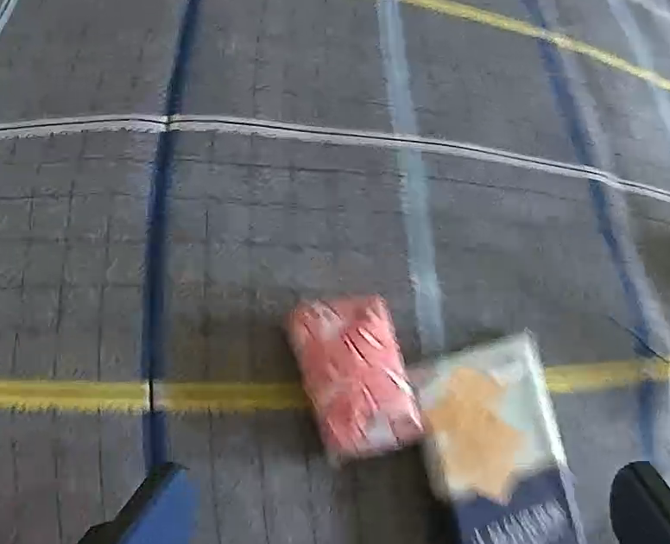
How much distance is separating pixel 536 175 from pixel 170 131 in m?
0.17

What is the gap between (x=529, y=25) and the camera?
11.69 inches

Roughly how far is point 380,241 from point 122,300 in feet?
0.33

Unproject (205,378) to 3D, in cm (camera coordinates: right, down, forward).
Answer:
(-4.4, 3.5, 17.3)

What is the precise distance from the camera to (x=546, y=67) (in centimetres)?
28.3

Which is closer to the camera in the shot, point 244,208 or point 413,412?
point 413,412

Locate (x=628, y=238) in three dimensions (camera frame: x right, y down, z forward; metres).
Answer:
(0.151, -0.020, 0.247)

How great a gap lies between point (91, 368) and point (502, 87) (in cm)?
23.7

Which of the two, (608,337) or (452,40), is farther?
(452,40)

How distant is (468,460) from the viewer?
0.17m

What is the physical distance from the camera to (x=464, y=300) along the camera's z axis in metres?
0.21

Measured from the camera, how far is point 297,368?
0.597 feet

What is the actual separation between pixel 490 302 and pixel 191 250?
12.0cm

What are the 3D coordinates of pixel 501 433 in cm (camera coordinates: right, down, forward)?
(5.8, 5.7, 17.4)

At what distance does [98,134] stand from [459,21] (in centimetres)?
20.4

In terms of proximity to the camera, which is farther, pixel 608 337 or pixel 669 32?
pixel 669 32

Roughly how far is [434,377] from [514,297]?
0.06m

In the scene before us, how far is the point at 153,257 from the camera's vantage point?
18.4cm

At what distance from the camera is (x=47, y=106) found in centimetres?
19.7

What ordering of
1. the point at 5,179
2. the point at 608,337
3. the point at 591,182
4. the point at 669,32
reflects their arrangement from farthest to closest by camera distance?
the point at 669,32 > the point at 591,182 > the point at 608,337 > the point at 5,179

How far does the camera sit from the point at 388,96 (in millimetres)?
240

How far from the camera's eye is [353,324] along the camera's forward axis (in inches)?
6.62

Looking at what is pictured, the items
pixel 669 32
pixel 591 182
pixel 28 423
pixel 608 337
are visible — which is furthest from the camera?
pixel 669 32
